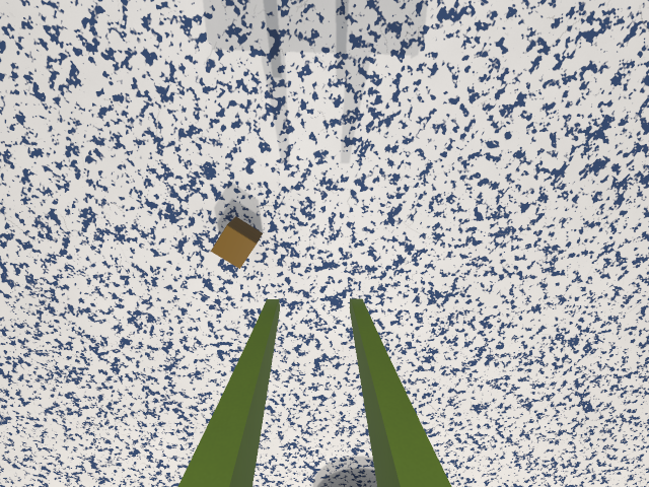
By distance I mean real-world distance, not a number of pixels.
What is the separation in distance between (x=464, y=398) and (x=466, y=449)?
0.242 ft

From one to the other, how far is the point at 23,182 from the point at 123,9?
5.53 inches

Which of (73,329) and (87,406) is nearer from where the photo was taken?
(73,329)

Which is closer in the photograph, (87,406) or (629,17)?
(629,17)

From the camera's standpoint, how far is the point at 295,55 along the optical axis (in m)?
0.19

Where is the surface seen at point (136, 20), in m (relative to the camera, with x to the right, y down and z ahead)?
(-0.116, -0.137, 0.183)

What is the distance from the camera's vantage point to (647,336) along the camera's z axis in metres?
0.27

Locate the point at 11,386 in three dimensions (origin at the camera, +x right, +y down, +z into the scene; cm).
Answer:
(-29.3, 13.3, 27.8)

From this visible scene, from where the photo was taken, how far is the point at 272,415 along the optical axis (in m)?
0.30

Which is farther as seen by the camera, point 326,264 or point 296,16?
point 326,264

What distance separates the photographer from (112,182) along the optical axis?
216 millimetres

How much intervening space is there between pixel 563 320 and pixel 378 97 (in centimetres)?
24.8

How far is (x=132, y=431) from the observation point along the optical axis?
30.1 cm

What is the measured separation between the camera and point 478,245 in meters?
0.24

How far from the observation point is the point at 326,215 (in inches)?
8.92

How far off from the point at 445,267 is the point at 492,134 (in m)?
0.10

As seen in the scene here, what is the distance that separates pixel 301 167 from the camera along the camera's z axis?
214 mm
